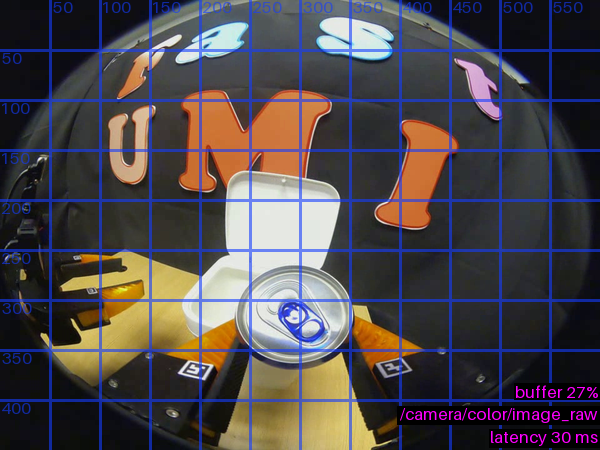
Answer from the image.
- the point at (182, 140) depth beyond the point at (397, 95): 3.7 inches
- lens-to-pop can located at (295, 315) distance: 3.9 inches
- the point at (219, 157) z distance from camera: 16.2 inches
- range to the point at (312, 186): 11.9 inches
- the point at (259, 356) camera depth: 3.4 inches
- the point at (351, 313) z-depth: 3.9 inches
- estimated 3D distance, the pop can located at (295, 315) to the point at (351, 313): 1.2 inches
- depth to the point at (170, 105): 13.5 inches
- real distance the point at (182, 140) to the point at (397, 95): 20.1 inches
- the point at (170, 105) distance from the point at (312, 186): 17.7 inches
